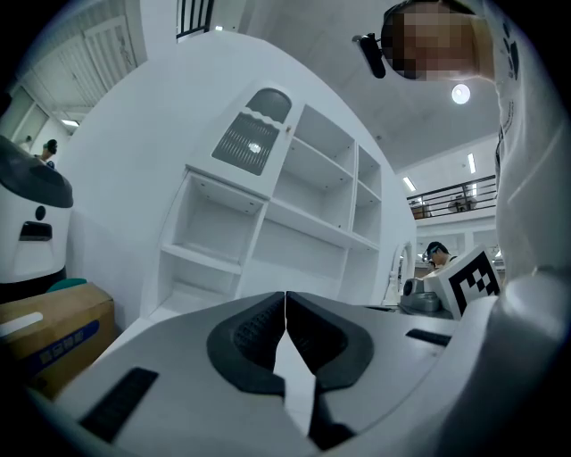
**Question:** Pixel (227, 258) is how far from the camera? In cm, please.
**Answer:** 61.1 centimetres

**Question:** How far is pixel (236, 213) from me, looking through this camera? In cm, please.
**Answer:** 65.2 centimetres

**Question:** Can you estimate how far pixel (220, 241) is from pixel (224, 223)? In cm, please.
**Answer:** 8.9 centimetres

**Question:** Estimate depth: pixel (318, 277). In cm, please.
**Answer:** 84.2 centimetres

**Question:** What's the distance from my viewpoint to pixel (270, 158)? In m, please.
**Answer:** 0.484 metres

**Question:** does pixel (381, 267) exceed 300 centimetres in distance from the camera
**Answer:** No

